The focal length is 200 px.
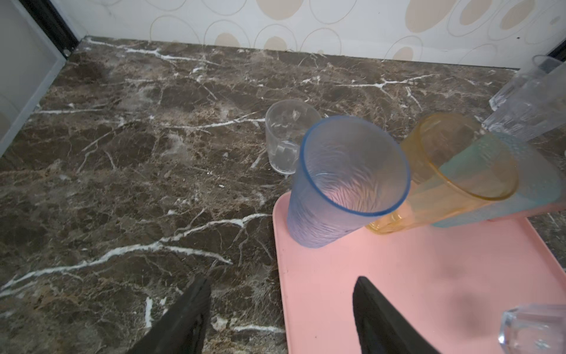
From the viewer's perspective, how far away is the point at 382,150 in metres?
0.16

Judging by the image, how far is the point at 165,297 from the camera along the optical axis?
214 mm

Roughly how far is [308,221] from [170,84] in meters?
0.35

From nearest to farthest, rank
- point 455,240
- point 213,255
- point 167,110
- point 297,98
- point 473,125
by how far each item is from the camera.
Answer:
point 473,125, point 213,255, point 455,240, point 167,110, point 297,98

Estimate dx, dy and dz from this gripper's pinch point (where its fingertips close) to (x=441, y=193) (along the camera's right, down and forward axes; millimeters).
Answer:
(125, -39, 59)

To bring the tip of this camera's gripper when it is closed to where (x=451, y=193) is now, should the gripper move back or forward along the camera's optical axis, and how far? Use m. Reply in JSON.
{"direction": "forward", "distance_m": 0.055}

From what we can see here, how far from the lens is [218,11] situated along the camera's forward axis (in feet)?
1.34

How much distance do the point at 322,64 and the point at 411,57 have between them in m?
0.27

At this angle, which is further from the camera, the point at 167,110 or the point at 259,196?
the point at 167,110

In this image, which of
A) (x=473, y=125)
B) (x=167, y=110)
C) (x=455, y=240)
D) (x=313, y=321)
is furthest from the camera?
(x=167, y=110)

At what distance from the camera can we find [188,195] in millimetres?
268

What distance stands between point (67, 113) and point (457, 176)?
52.9 centimetres

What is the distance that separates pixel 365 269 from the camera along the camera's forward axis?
0.809ft

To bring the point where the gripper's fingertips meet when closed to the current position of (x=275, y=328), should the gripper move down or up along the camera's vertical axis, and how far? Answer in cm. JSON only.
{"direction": "down", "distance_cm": 10.0}

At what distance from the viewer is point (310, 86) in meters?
0.40

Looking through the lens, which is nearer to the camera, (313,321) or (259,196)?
(313,321)

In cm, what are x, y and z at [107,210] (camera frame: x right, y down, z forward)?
(-21.7, 3.9, 24.8)

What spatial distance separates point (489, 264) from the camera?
0.879 ft

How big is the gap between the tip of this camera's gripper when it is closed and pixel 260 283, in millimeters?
152

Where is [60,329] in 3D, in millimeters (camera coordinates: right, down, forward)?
(-214, 138, 192)

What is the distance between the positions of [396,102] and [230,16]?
385 mm

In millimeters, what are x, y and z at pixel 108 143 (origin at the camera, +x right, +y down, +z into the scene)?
(-252, -45, 290)

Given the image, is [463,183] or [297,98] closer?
[463,183]

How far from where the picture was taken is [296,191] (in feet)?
0.55

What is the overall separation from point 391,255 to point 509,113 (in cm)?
35.3

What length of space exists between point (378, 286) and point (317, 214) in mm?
159

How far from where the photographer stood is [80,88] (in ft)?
1.09
